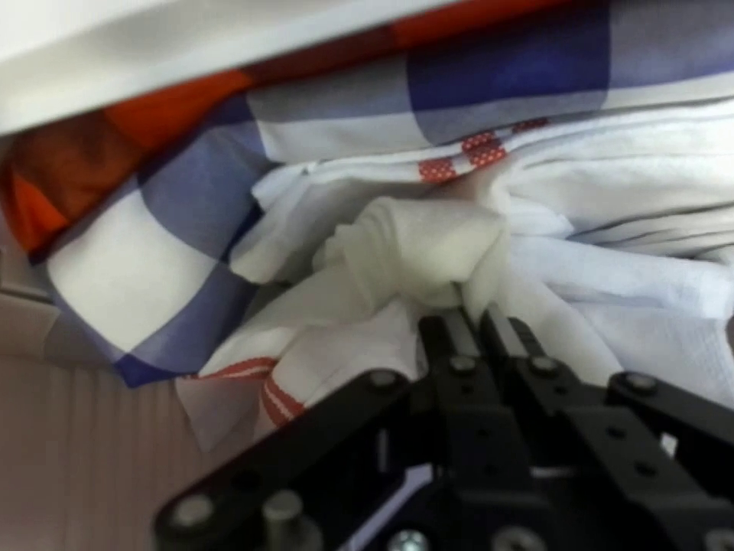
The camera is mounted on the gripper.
Which sits closer to the camera, the orange cloth located at (66,176) or the white towel located at (410,245), in this frame?

The white towel

What's the camera depth reading for the spot at pixel (551,153)?

14.3 cm

The spot at pixel (271,490) and the spot at pixel (64,246): which is further from the camera?

The spot at pixel (64,246)

Along the viewing direction, how far away is the blue-and-white checked cloth located at (180,207)?

16.4 cm

What's the distance to the spot at pixel (124,240) from the camera position?

16.9 cm

Out of the spot at pixel (714,50) and the spot at pixel (641,142), which is closer in?

The spot at pixel (714,50)

How distant is the white towel located at (410,245) from the orange cloth located at (66,176)?

10.9 cm

How far off is the spot at pixel (64,246) from the blue-and-white checked cloth located at (180,207)?

4.4 cm

